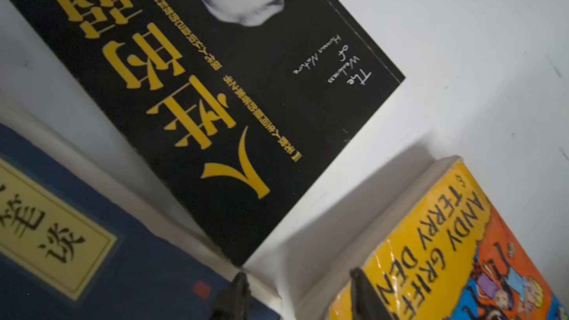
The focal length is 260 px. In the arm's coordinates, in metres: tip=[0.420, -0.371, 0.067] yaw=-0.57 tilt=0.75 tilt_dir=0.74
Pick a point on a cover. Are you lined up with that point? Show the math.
Cover: pixel (192, 23)
Going straight down, the gripper lands at: (274, 256)
Gap right in the picture ≈ -0.051 m
Gap up in the picture ≈ 0.120 m
Picture right, in the arm's axes = (cos(yaw), sin(yaw)) = (cos(-0.57), sin(-0.57)) = (0.842, -0.540)
Picture up, in the arm's axes = (-sin(yaw), cos(yaw)) = (0.540, 0.842)
Move = gap right · picture right + gap up · picture up = -0.051 · (0.842, -0.540) + 0.120 · (0.540, 0.842) = (0.022, 0.129) m
New position = tip + move = (0.420, -0.371) + (0.022, 0.129) = (0.442, -0.242) m
Distance to move = √(0.022² + 0.129²) = 0.131 m
Lined up (within 0.02 m)? 0.131 ≥ 0.02, so no
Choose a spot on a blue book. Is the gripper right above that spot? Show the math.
Blue book: pixel (56, 288)
Going straight down, the gripper lands at: (274, 256)
Gap right in the picture ≈ -0.097 m
Gap up in the picture ≈ -0.008 m
Picture right, in the arm's axes = (cos(yaw), sin(yaw)) = (cos(-0.57), sin(-0.57)) = (0.842, -0.540)
Picture up, in the arm's axes = (-sin(yaw), cos(yaw)) = (0.540, 0.842)
Move = gap right · picture right + gap up · picture up = -0.097 · (0.842, -0.540) + (-0.008) · (0.540, 0.842) = (-0.086, 0.046) m
New position = tip + move = (0.420, -0.371) + (-0.086, 0.046) = (0.334, -0.325) m
Distance to move = √((-0.086)² + 0.046²) = 0.098 m
Lined up (within 0.02 m)? 0.098 ≥ 0.02, so no
